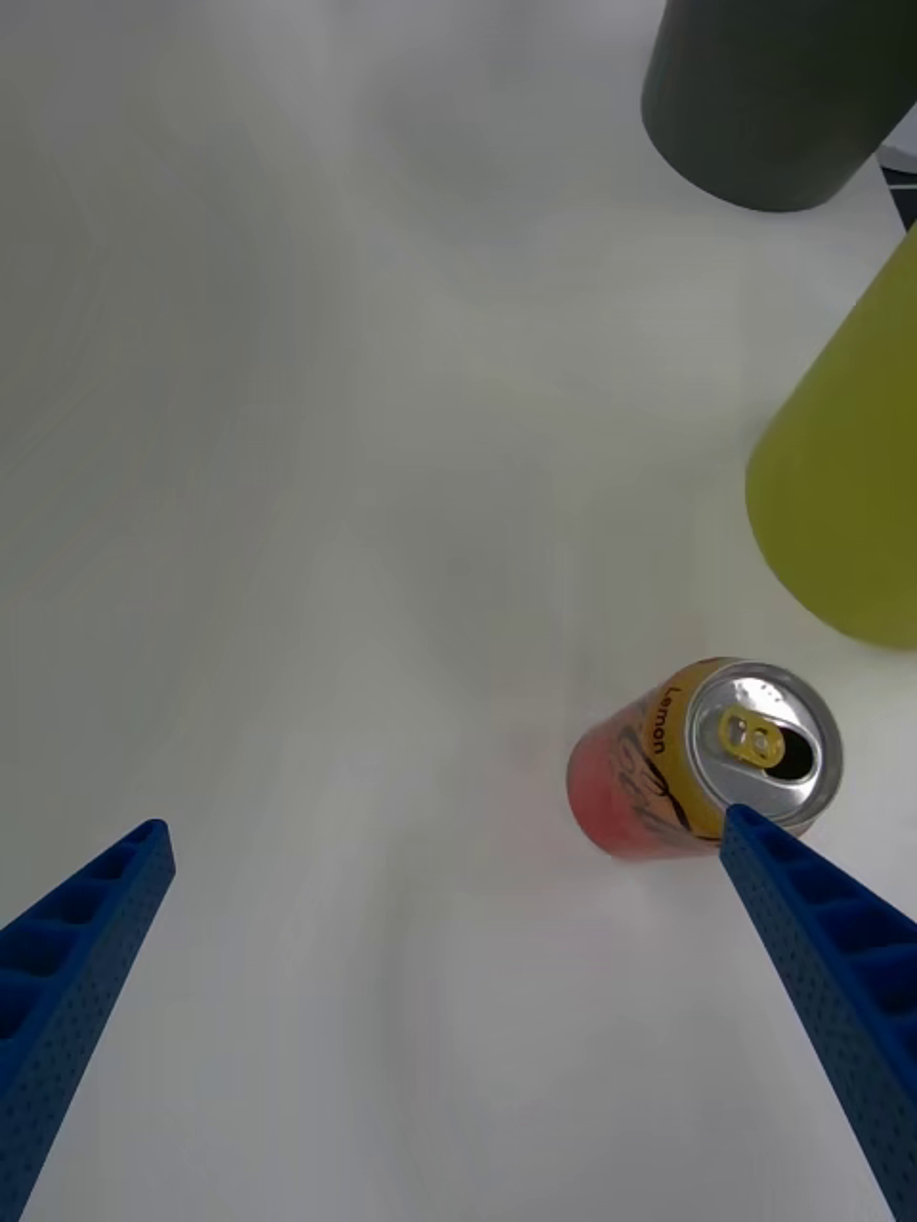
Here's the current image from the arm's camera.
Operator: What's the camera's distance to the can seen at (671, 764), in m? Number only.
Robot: 0.241
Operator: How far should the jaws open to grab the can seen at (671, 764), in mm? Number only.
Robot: 59
